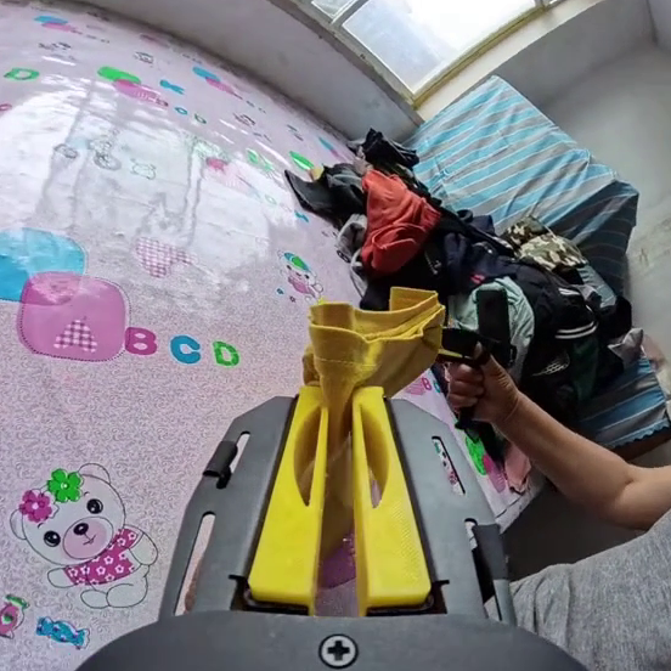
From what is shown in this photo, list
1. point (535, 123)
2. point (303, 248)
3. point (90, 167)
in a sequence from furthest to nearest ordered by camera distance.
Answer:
point (535, 123) > point (303, 248) > point (90, 167)

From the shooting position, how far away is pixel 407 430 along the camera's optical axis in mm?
99

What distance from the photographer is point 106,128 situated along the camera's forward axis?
20.04 inches

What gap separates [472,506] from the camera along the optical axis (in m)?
0.074

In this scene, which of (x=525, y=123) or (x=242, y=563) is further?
(x=525, y=123)

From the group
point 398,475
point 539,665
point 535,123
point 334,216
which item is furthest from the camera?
point 535,123

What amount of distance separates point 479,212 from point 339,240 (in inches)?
37.25

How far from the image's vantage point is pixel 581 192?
1.202 metres

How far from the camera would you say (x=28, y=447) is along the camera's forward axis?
0.689 feet

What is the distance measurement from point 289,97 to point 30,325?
1870mm

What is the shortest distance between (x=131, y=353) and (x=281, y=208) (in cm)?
55.8

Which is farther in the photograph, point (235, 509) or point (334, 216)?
point (334, 216)

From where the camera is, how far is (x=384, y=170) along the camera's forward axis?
146.2cm

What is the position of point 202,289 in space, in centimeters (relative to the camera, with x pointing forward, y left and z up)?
(46.8, 18.8, 6.9)

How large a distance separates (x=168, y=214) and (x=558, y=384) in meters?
1.102

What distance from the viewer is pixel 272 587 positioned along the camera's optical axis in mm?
55

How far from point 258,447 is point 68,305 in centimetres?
35.8

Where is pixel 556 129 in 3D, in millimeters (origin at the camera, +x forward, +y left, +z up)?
(1320, -1052, 1042)

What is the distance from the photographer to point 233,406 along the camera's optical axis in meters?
0.391

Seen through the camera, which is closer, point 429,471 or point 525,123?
point 429,471

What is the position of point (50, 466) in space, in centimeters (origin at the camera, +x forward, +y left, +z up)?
(21.9, 24.9, -10.2)

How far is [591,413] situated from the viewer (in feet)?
3.574

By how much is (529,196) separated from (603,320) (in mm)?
657
